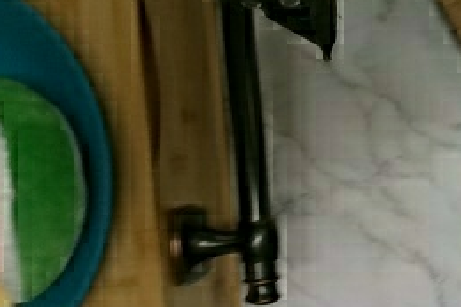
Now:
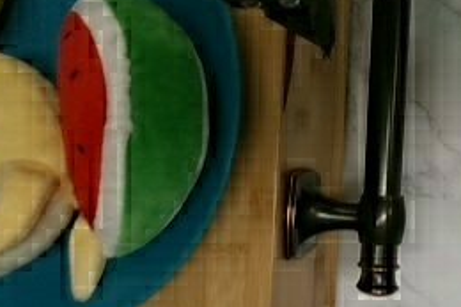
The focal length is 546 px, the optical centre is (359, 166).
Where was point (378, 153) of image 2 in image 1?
[245, 185]
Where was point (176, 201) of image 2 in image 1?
[65, 248]
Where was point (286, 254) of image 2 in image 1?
[176, 281]
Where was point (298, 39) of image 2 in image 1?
[166, 99]
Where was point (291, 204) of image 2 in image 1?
[176, 239]
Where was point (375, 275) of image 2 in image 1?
[259, 288]
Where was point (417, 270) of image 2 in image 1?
[308, 278]
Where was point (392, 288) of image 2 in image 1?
[277, 296]
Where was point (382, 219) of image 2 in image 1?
[256, 240]
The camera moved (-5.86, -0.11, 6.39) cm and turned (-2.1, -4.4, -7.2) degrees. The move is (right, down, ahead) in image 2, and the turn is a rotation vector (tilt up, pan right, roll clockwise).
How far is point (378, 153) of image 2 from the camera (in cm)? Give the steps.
In image 1: (245, 185)
Lens distortion: small
Corrected for the turn = (245, 185) rotated by (2.1, 4.4, 7.2) degrees = (288, 153)
Disparity in x = 288 − 378 = -90 px
Pixels from centre = 288 − 359 = -71 px
Depth = (focal length × move right − pixels from centre × move ahead) ÷ disparity = (546 × (-5.86) − (-71) × 6.39) ÷ (-90) = (-3199.56 − (-453.69)) ÷ (-90) = -2745.87 ÷ (-90) = 30.5 cm
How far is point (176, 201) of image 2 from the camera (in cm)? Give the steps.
In image 1: (65, 248)
Lens distortion: small
Corrected for the turn = (65, 248) rotated by (2.1, 4.4, 7.2) degrees = (112, 192)
Disparity in x = 112 − 176 = -64 px
Pixels from centre = 112 − 359 = -247 px
Depth = (focal length × move right − pixels from centre × move ahead) ÷ disparity = (546 × (-5.86) − (-247) × 6.39) ÷ (-64) = (-3199.56 − (-1578.33)) ÷ (-64) = -1621.23 ÷ (-64) = 25.3 cm
